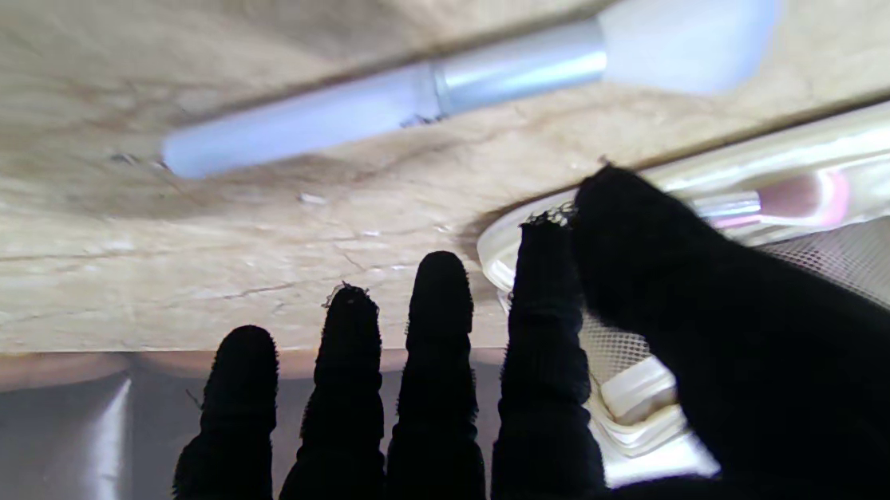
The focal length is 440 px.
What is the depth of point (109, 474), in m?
0.389
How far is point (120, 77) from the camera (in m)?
0.111
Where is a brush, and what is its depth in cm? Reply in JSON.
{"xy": [666, 45], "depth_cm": 11.9}
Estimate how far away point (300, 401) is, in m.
0.507
